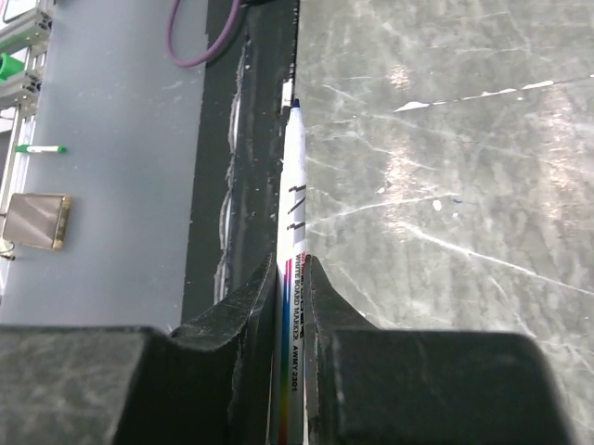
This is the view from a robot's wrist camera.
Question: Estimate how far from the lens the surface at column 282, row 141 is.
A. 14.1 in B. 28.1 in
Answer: A. 14.1 in

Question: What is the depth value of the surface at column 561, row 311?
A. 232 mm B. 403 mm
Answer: A. 232 mm

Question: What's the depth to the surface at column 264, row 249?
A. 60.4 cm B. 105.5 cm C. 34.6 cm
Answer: C. 34.6 cm

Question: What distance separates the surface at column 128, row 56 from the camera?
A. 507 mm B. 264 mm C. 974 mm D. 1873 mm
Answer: A. 507 mm

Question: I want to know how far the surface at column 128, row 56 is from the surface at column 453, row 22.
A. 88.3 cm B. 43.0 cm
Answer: B. 43.0 cm

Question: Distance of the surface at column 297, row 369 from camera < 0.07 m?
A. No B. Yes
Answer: A. No

